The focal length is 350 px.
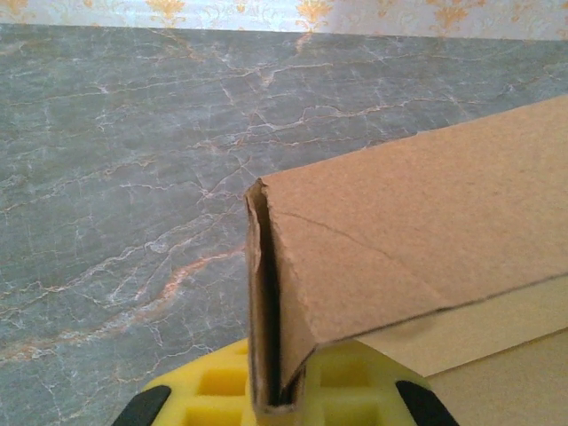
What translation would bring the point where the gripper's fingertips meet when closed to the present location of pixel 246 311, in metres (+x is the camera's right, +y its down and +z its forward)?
(-0.019, 0.018, 0.095)

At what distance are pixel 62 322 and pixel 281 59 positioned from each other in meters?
0.277

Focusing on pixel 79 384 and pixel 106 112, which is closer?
pixel 79 384

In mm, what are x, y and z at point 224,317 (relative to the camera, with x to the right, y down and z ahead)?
(-30, 55, 187)

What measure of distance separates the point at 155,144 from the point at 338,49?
208 millimetres

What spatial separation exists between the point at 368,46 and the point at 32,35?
0.326m

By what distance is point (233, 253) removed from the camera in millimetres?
209

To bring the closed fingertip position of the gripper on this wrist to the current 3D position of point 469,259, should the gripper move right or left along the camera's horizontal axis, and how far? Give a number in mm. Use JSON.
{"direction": "right", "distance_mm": 28}

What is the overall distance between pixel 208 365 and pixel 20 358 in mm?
153

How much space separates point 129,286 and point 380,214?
17.0cm

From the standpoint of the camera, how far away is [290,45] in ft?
1.128

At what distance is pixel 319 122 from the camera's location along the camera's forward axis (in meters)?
0.281

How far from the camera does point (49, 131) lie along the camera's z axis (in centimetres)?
25.7

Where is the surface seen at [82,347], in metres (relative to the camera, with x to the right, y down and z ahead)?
(-0.099, 0.067, 0.174)

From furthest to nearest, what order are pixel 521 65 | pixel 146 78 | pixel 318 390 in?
pixel 521 65 → pixel 146 78 → pixel 318 390

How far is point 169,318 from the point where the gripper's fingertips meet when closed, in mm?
111

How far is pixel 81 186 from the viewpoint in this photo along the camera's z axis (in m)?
0.230

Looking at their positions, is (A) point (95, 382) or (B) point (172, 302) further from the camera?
(B) point (172, 302)

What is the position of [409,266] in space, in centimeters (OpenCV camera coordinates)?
(2.0, 0.8, 5.4)

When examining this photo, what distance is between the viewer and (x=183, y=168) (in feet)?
0.802

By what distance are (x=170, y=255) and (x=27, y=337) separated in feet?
0.263

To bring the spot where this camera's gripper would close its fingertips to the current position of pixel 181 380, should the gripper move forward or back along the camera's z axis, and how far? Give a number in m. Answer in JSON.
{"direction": "back", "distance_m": 0.028}

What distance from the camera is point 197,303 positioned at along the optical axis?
0.190 meters

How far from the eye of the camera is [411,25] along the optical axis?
1.187 feet

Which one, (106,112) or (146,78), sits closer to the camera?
(106,112)

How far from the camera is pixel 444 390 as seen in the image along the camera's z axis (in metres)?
0.158

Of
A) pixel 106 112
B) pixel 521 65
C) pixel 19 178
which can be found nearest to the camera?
pixel 19 178
